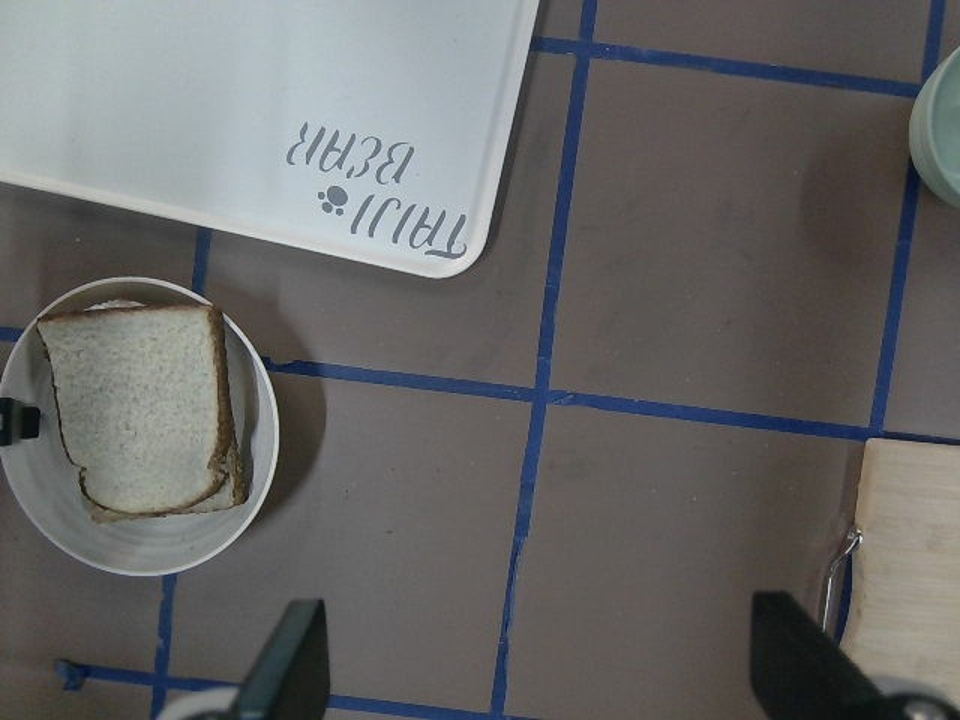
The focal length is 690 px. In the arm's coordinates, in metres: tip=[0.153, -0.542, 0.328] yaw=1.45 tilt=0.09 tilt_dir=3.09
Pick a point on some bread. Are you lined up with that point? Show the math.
Bread: pixel (141, 390)
Going straight down, the gripper lands at: (505, 438)
Offset right in the image ≈ -0.238 m
Offset up in the image ≈ 0.041 m
Image right, in the arm's axes = (cos(yaw), sin(yaw)) = (cos(1.45), sin(1.45)) = (0.121, 0.993)
Image up, in the arm's axes = (-sin(yaw), cos(yaw)) = (-0.993, 0.121)
Move = offset right × image right + offset up × image up = -0.238 × (0.121, 0.993) + 0.041 × (-0.993, 0.121) = (-0.070, -0.231) m
Target = tip + move = (0.153, -0.542) + (-0.070, -0.231) = (0.083, -0.773) m
Distance to move = √((-0.070)² + (-0.231)²) = 0.241 m
Lined up (within 0.02 m)? 0.241 ≥ 0.02, so no
